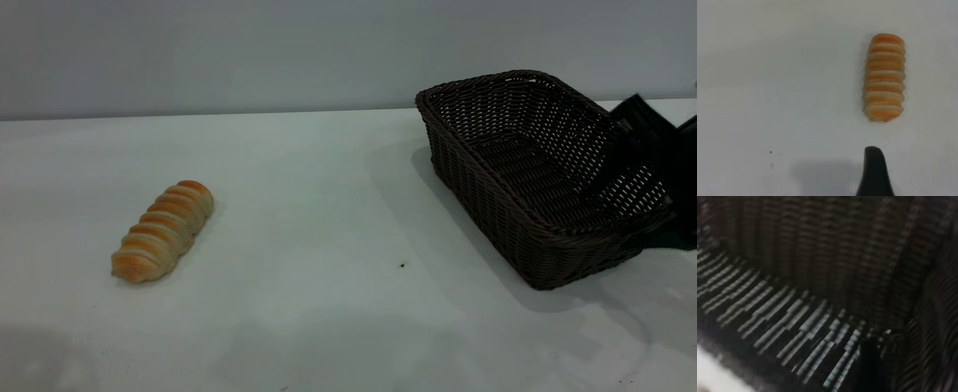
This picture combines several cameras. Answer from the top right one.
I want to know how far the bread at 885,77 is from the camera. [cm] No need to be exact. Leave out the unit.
43
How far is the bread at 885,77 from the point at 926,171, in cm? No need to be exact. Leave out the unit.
16
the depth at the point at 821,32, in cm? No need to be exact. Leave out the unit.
50
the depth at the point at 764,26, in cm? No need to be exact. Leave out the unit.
51
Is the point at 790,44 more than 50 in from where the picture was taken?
no
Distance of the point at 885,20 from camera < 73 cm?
yes
